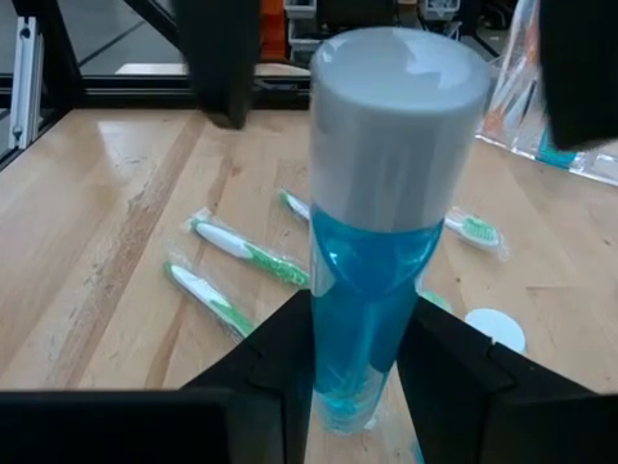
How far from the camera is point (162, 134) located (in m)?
0.471

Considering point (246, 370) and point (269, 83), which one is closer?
point (246, 370)

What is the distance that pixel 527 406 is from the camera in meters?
0.049

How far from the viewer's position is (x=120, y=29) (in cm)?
346.7

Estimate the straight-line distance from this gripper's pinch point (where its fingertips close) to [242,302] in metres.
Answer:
0.178

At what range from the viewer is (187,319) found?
265 millimetres

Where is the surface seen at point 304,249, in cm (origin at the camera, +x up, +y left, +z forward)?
(-1.3, 0.4, 31.8)

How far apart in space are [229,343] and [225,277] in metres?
0.057

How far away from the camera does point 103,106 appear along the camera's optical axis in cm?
52.8

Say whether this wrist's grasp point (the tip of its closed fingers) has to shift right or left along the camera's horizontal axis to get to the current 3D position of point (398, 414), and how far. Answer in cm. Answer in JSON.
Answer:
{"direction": "right", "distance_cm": 3.5}

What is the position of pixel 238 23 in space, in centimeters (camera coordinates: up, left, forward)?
(2.1, 0.7, 4.2)

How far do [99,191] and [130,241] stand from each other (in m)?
0.088

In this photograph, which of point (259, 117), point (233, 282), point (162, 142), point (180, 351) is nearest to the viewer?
point (180, 351)

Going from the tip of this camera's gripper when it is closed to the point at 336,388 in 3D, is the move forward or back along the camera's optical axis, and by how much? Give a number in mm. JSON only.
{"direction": "back", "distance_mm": 17}

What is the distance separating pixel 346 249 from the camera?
0.204 feet

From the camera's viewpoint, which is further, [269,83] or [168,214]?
[269,83]

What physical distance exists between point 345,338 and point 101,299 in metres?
0.248

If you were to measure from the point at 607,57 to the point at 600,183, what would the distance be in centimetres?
43.0

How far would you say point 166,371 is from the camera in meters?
0.235

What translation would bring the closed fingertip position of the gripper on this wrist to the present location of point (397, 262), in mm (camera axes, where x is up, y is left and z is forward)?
(14, -2, -47)

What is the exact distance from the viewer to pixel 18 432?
3.6cm

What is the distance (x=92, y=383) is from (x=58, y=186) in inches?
9.11

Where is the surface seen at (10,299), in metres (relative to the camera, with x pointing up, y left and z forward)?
(-0.045, 0.200, 0.278)

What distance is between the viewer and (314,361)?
9.1cm

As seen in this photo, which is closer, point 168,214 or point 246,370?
point 246,370

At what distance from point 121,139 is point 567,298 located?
0.448 m

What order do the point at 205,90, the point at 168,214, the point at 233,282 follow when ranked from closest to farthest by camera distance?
the point at 205,90 → the point at 233,282 → the point at 168,214
